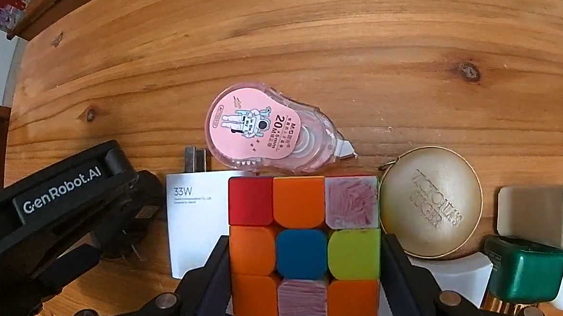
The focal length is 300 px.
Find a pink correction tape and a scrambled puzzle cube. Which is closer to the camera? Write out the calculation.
Pink correction tape: at (255, 127), depth ≈ 14.4 cm
Scrambled puzzle cube: at (299, 204), depth ≈ 9.8 cm
Depths: 9.8 < 14.4
Closer to the camera: scrambled puzzle cube
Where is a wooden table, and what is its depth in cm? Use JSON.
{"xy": [352, 16], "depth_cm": 15.8}
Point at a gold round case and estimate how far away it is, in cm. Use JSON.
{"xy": [429, 200], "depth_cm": 12.6}
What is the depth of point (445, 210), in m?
0.124
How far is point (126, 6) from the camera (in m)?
0.195
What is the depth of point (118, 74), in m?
0.187
